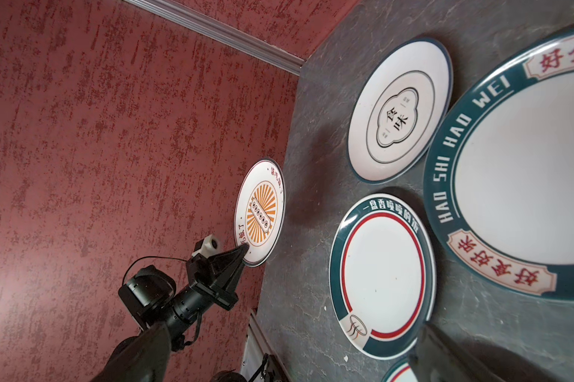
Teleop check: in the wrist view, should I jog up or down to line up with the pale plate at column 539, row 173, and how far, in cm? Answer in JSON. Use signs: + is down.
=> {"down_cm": -1.5}
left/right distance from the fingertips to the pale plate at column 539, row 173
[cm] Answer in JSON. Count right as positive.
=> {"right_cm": 19.3}
